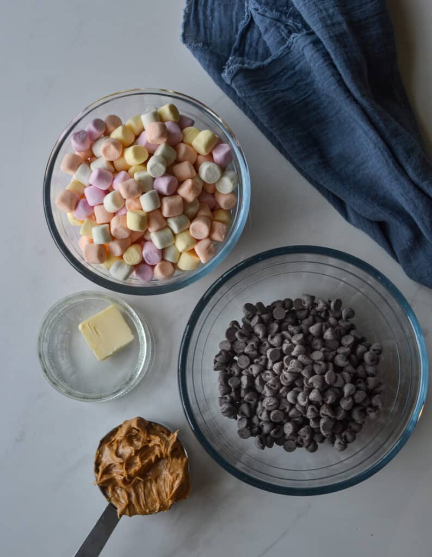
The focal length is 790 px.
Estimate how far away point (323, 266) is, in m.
0.657
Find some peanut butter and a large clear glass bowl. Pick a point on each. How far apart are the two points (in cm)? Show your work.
Peanut butter: pixel (141, 468), depth ≈ 63.0 cm
Large clear glass bowl: pixel (369, 321), depth ≈ 65.6 cm
Difference in the image plane ≈ 21.9 cm
Depth difference = 65.6 - 63.0 = 2.6 cm
Total distance = √(difference in the image plane² + depth difference²) = √(21.9² + 2.6²) = 22.1 cm
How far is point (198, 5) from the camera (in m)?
0.650
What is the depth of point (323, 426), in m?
0.598
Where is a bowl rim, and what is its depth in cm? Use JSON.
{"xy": [399, 301], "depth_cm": 62.1}
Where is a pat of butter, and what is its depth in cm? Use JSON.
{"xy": [106, 332], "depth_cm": 65.4}
